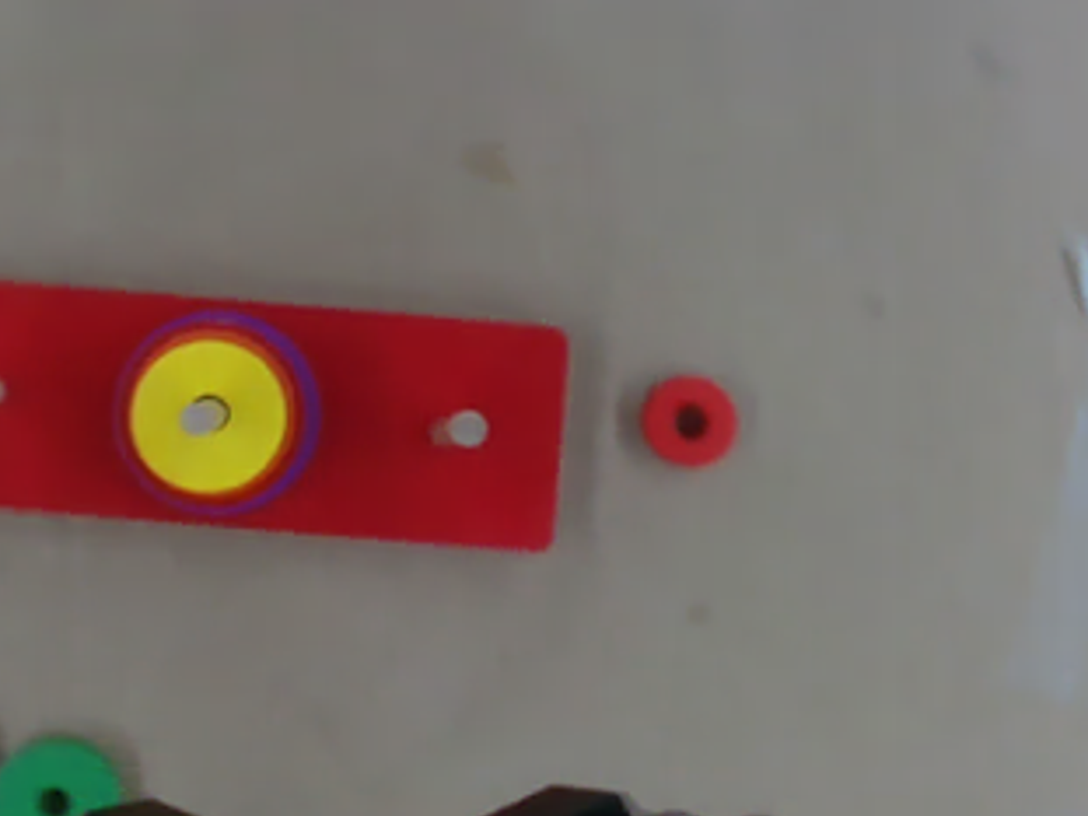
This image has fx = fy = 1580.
Q: Would a ruler show the small yellow disc as wider than 0.02 m?
A: yes
